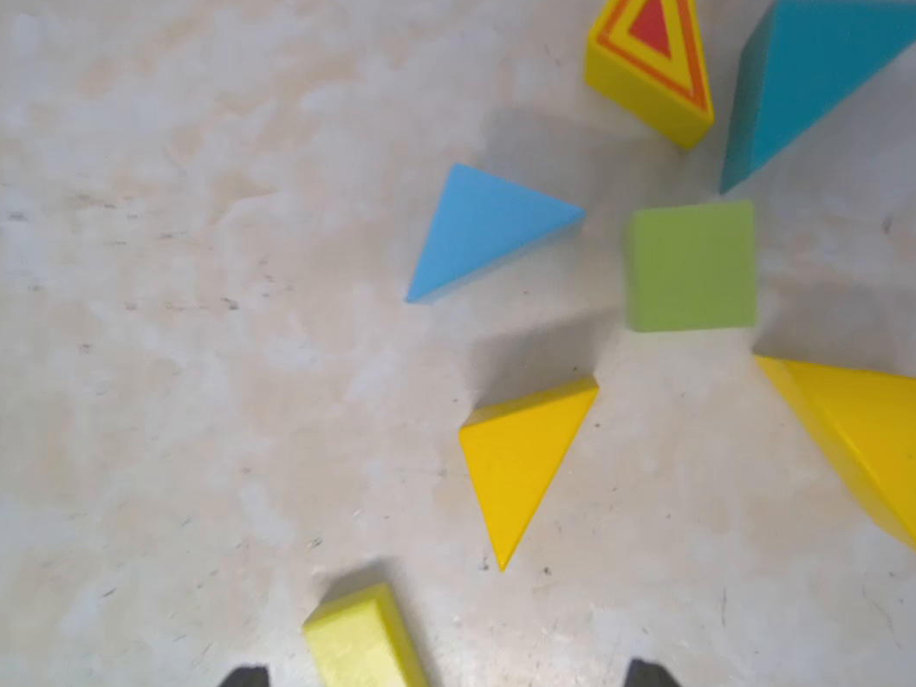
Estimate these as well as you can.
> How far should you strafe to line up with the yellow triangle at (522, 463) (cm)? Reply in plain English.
That's 1.8 cm to the right.
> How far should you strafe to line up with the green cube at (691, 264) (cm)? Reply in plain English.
That's 5.9 cm to the right.
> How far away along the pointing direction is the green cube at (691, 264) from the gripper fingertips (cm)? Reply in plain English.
7.7 cm more.
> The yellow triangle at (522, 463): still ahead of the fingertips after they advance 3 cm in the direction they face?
Yes
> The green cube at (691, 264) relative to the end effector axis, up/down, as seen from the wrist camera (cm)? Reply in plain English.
Should be 4.0 cm up.
